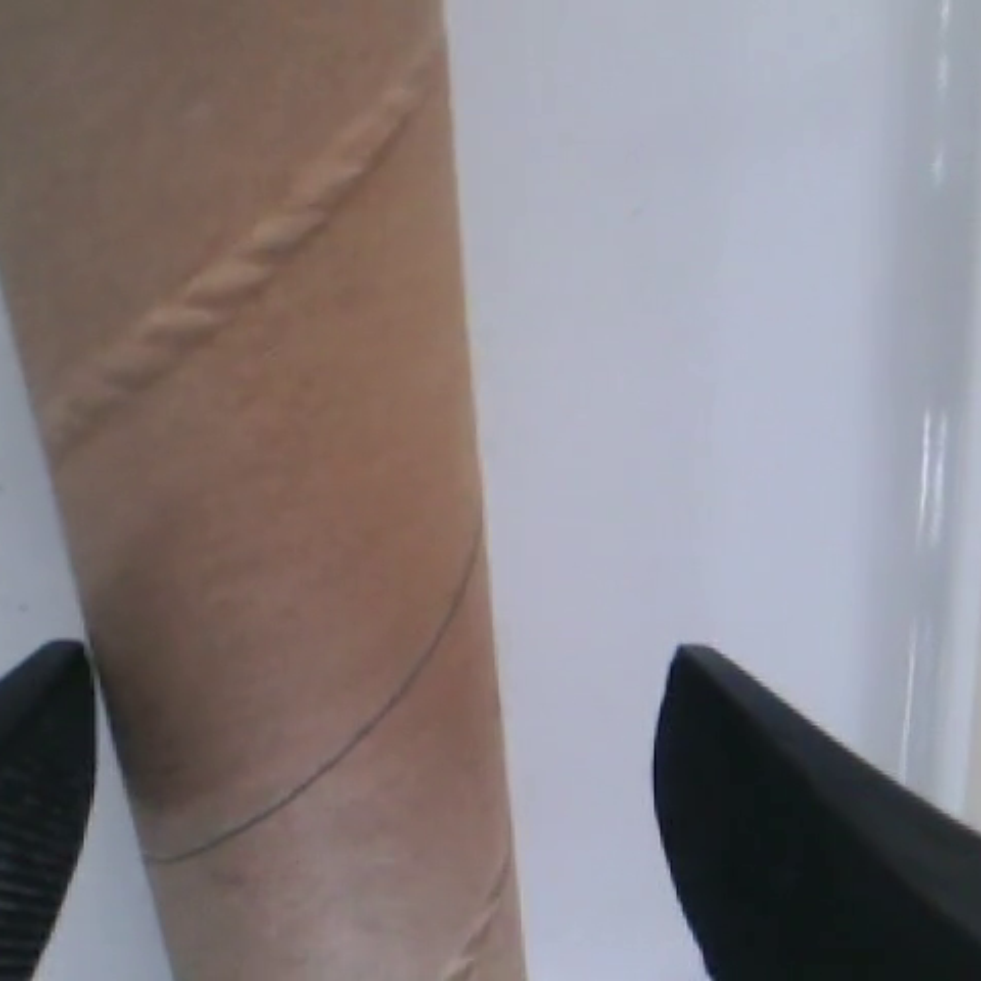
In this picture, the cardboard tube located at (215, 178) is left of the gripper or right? Left
